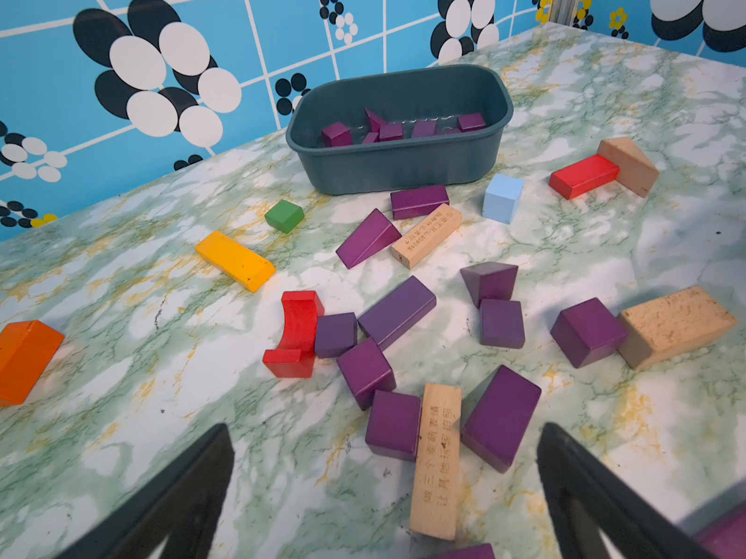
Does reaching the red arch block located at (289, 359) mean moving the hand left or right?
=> Left.
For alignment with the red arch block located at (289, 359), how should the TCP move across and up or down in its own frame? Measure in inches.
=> Left: 2 inches, down: 3 inches.
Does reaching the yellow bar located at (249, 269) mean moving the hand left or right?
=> Left.
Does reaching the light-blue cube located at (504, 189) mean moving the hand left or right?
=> Right.
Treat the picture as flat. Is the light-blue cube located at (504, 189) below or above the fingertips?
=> Above.
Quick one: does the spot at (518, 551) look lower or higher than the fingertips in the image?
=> Lower.
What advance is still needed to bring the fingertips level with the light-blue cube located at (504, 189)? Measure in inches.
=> About 9 inches.
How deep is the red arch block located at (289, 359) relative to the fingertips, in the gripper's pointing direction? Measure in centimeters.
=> About 11 centimeters.
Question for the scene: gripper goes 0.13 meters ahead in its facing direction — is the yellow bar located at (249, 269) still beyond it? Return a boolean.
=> True
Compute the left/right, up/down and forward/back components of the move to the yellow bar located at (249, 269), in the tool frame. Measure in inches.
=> Left: 5 inches, down: 2 inches, forward: 8 inches.
